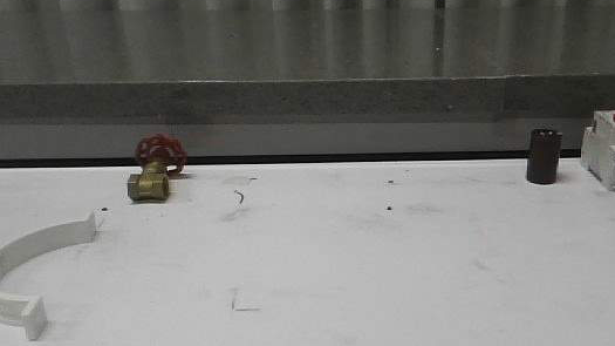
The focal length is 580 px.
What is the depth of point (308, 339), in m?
0.37
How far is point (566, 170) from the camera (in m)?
0.63
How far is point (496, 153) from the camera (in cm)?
66.6
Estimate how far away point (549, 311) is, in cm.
39.8
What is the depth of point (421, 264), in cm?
45.5
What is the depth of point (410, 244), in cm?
48.6
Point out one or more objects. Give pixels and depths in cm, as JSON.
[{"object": "brass valve red handle", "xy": [157, 153], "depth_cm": 60.0}, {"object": "dark brown cylindrical coupling", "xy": [542, 157], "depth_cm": 57.7}, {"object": "grey stone countertop", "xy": [40, 66], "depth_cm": 128.9}]
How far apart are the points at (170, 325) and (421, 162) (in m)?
0.36
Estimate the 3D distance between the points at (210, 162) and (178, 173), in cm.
5.0
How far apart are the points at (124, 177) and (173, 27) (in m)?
0.74
